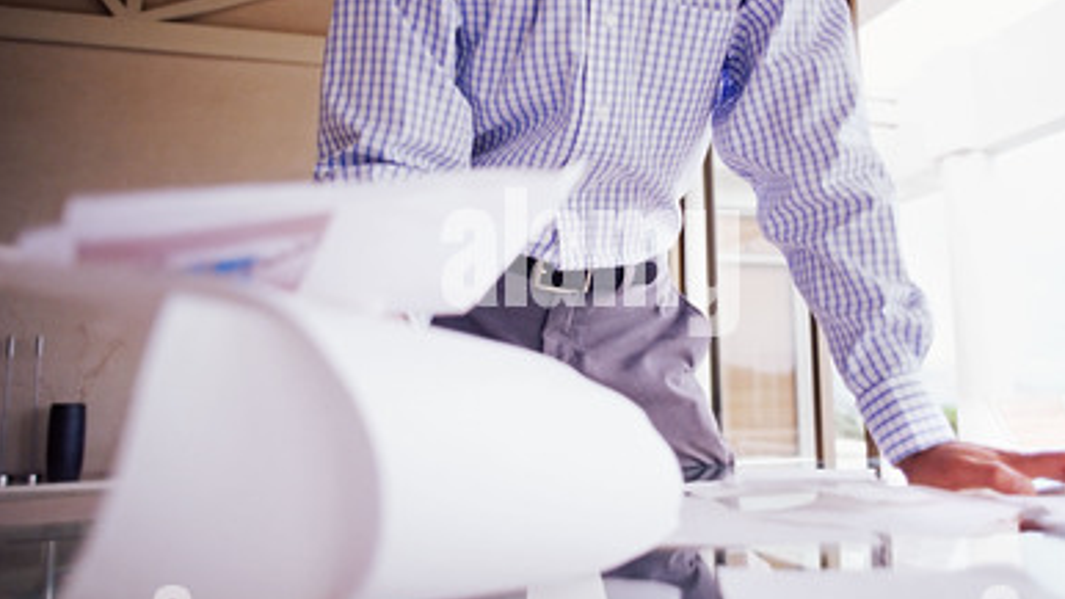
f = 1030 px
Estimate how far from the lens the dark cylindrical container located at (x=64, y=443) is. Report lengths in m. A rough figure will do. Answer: 2.5
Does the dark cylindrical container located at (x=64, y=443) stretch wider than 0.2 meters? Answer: no
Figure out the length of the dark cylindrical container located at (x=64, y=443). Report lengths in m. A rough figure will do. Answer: 0.2
